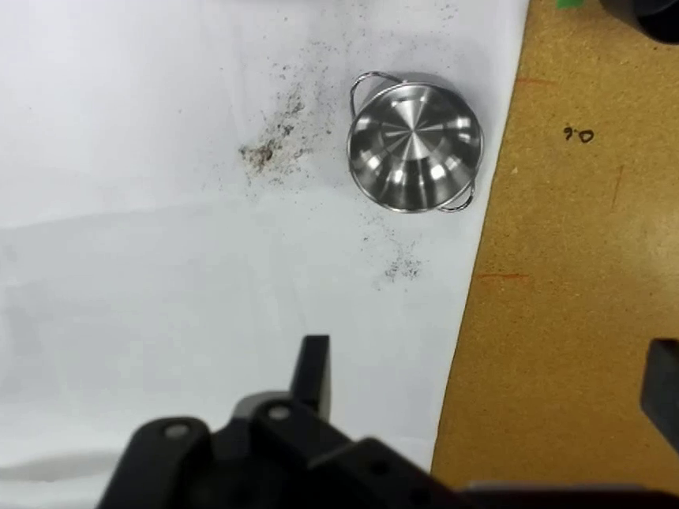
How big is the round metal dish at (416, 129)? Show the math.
Actual size ≈ 12.4 cm
Opposite edges: (348, 138), (482, 148)
Apparent size = √((482 - 348)² + (148 - 138)²) = 134 px
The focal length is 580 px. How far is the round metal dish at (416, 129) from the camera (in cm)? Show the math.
Depth = focal length × actual size / apparent size = 580 × 12.4 / 134 = 53.7 cm
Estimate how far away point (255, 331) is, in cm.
69.7
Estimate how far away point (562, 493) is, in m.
0.096
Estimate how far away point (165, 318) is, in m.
0.687
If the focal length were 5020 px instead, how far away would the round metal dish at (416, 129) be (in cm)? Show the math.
Depth = focal length × actual size / apparent size = 5020 × 12.4 / 134 = 464.5 cm
